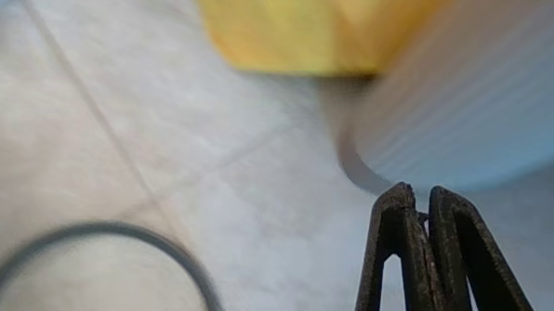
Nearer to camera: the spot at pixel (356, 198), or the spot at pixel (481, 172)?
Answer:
The spot at pixel (481, 172) sits closer.
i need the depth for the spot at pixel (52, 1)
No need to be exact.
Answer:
I'd say 0.74 metres.
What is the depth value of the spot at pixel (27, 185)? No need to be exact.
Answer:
Depth: 0.70 metres.
